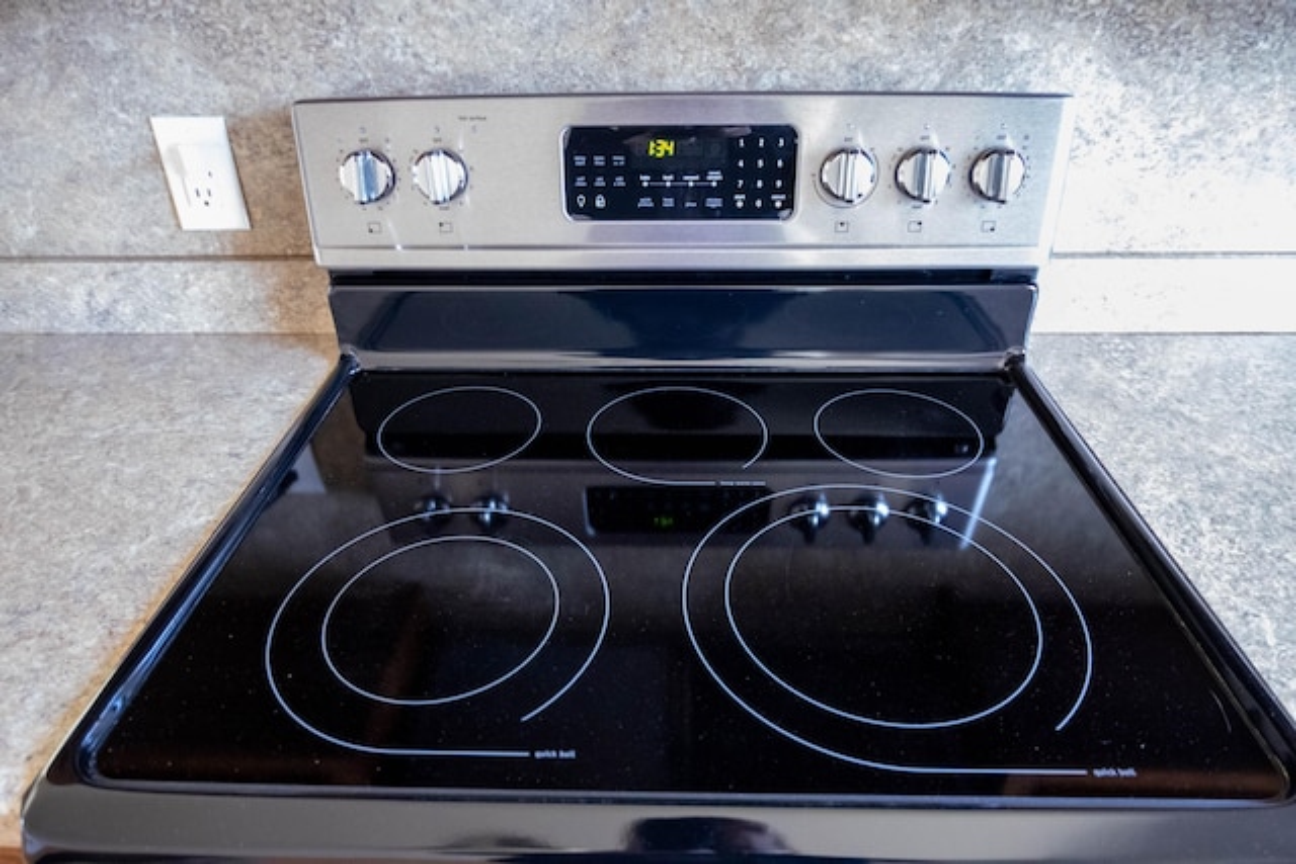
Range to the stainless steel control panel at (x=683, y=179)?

Roughly 104.8 cm.

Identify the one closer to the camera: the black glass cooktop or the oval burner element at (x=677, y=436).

The black glass cooktop.

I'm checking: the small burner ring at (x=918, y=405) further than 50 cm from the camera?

Yes.

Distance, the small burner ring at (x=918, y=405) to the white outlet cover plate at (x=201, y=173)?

Roughly 74.9 cm.

